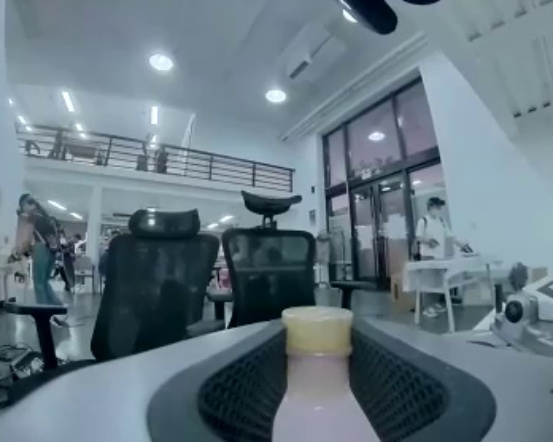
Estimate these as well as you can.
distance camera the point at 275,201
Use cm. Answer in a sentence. The depth is 142 cm.
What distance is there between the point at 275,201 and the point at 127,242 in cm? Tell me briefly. Roughly 81 cm in a straight line.
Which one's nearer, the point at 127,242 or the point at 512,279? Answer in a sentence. The point at 127,242 is closest.
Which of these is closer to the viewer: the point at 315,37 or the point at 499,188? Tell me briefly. The point at 499,188, it seems.
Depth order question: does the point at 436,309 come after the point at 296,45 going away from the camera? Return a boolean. false
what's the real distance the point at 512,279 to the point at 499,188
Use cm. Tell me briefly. Approximately 137 cm.
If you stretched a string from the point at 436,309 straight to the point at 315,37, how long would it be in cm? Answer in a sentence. It's about 541 cm.
